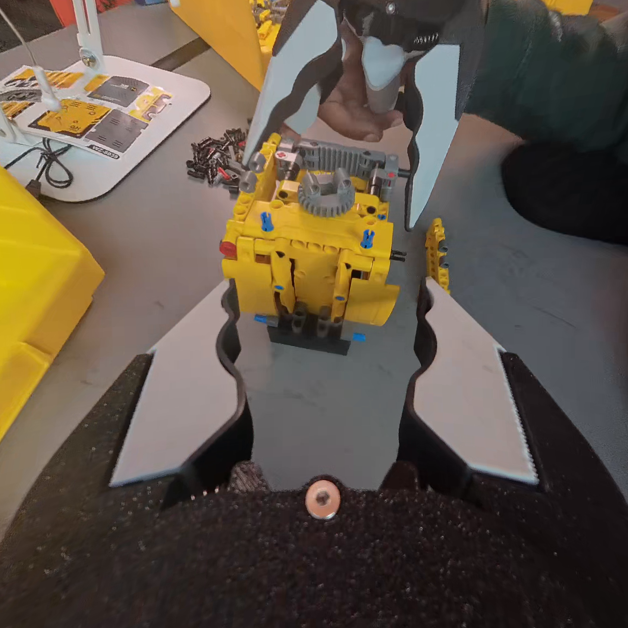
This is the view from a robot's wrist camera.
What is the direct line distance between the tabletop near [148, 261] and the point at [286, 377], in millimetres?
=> ~149 millimetres
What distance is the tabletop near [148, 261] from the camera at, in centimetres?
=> ~25.0 centimetres
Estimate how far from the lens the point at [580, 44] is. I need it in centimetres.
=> ~23.6 centimetres
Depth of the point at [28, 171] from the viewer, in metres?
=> ~0.283 metres
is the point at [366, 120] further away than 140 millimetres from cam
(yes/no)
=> yes
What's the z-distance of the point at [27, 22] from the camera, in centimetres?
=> ~180.6 centimetres
